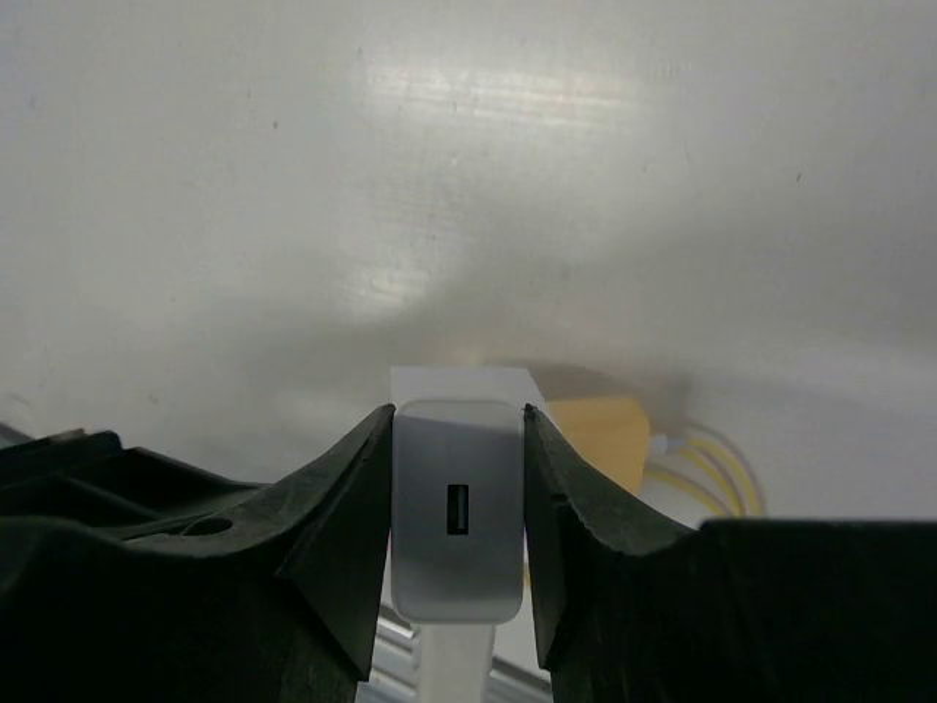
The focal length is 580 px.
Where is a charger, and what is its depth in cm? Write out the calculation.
Position in the image: (457, 513)
Edge pixels: (457, 400), (457, 621)
Span in the image = 621 − 400 = 221 px
True span ≈ 5.1 cm
Distance = focal length × true span / span in the image = 580 × 5.1 / 221 = 13.4 cm
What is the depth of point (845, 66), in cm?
20.6
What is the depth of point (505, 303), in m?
0.28
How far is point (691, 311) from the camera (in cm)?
24.9
